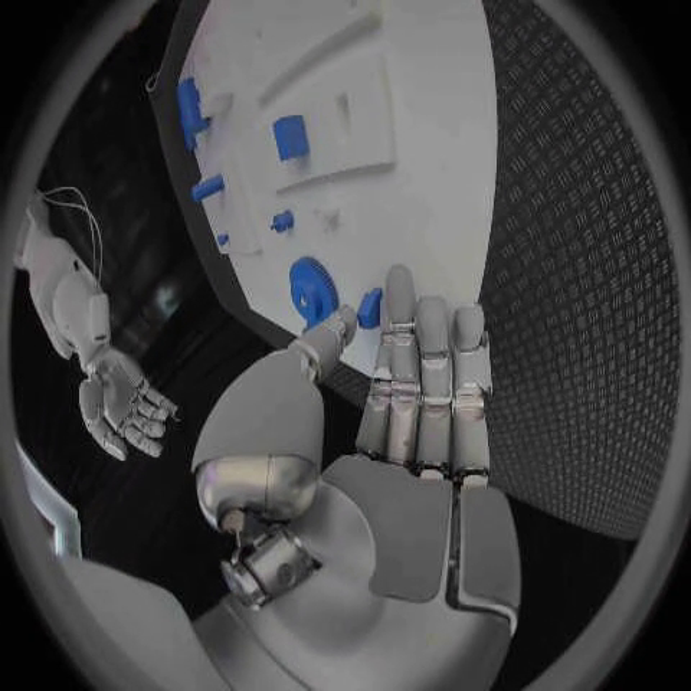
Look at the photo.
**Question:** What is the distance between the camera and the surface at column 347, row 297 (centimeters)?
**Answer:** 16.5 centimeters

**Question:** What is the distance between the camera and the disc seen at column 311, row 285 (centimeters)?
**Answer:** 16.3 centimeters

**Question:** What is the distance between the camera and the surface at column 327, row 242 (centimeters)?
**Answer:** 14.7 centimeters

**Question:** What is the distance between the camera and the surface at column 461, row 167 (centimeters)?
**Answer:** 6.9 centimeters

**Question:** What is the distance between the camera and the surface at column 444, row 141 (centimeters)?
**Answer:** 6.7 centimeters

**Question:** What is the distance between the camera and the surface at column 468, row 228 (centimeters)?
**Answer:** 8.2 centimeters

